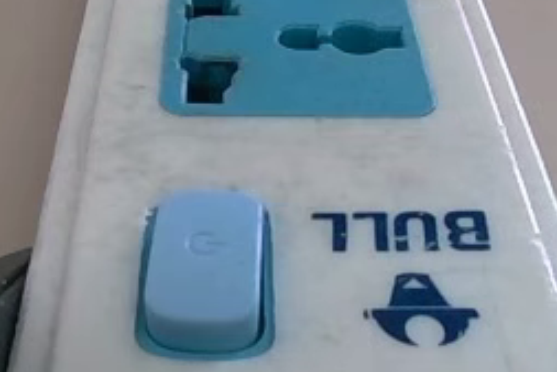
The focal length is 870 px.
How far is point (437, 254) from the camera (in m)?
0.086
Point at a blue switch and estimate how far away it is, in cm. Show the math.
Position in the image: (203, 271)
Endpoints: (139, 274), (267, 274)
Size in pixels = 267 - 139 = 128 px
Real size ≈ 1.2 cm
Distance = focal length * real size / size in pixels = 870 * 1.2 / 128 = 8.2 cm
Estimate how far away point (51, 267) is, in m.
0.086
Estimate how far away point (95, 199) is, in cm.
9.2
